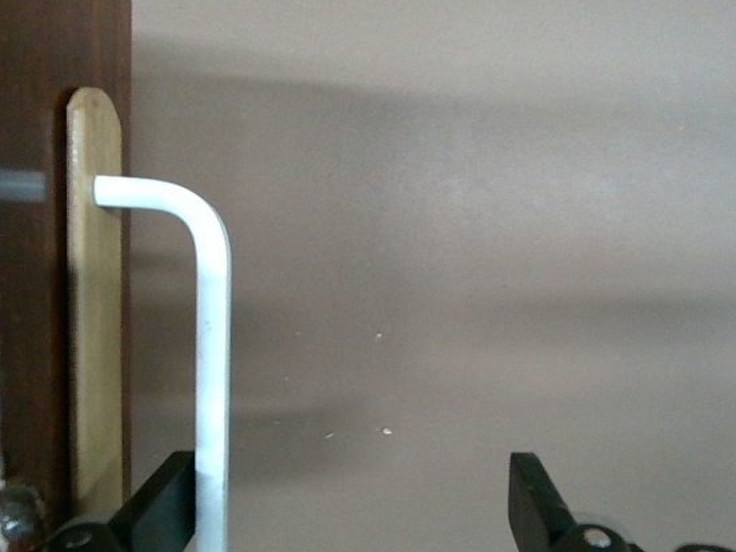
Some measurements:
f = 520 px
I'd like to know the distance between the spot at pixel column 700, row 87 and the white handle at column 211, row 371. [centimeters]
30.8 centimeters
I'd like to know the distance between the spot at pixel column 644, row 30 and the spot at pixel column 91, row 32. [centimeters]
27.8 centimeters
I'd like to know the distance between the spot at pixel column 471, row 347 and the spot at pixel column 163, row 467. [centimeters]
18.5 centimeters
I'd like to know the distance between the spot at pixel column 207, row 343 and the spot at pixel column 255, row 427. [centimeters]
17.0 centimeters
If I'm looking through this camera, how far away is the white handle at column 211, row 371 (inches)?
5.1 inches
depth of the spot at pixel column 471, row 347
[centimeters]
28.8 centimeters
